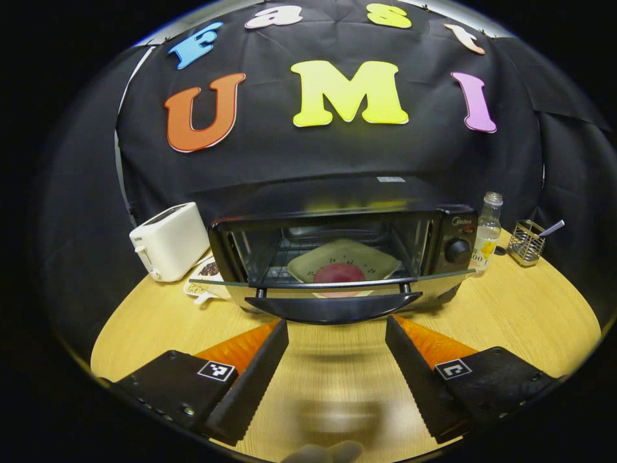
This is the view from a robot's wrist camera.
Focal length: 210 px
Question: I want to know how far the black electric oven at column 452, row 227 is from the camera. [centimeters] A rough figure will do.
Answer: 19 centimeters

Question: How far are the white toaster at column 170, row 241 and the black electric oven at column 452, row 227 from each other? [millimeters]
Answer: 549 millimeters

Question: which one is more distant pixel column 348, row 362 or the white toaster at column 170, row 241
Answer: the white toaster at column 170, row 241

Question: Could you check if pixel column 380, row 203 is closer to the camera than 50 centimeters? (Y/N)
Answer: Y

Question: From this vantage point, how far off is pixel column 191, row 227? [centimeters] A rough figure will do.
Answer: 51 centimeters

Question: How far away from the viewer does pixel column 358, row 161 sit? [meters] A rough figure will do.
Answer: 0.54 meters

